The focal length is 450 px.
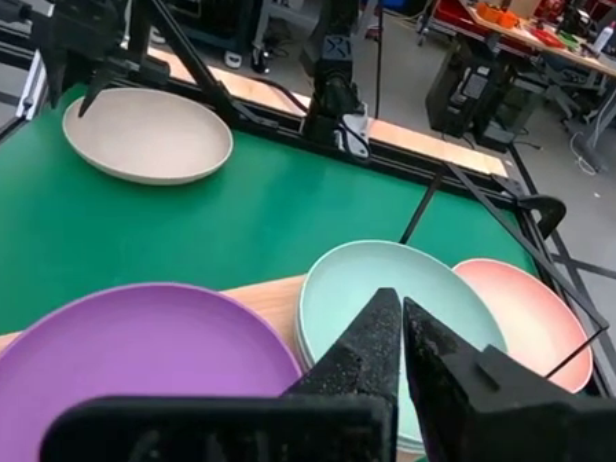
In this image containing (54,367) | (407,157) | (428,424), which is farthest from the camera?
(407,157)

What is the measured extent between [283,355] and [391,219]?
34.4 centimetres

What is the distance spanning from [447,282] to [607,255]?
2.549 metres

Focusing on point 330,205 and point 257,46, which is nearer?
point 330,205

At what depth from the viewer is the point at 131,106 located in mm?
609

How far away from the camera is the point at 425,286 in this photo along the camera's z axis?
1.392 feet

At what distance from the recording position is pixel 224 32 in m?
2.792

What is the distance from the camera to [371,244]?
16.27 inches

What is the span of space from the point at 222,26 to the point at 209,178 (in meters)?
2.528

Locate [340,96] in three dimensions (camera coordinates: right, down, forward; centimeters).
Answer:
(4.8, -19.4, 64.1)

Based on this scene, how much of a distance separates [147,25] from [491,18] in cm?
258.0

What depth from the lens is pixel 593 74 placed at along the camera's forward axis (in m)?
3.915

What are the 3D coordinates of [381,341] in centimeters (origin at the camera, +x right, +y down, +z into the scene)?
(1.3, 1.9, 7.6)

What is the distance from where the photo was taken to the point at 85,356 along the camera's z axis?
31.2 cm

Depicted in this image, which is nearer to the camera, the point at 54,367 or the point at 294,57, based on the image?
the point at 54,367

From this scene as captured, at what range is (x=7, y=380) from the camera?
28.7 cm

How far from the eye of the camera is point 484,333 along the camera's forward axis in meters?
0.391

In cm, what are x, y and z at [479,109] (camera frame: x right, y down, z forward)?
(116.1, -82.5, 290.9)

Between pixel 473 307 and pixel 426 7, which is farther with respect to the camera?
pixel 426 7

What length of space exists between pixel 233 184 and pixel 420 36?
4342 millimetres

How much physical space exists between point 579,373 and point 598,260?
2.284 m

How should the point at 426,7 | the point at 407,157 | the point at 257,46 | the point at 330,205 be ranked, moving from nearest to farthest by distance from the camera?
the point at 330,205, the point at 407,157, the point at 257,46, the point at 426,7

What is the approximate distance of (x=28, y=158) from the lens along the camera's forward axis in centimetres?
51.6
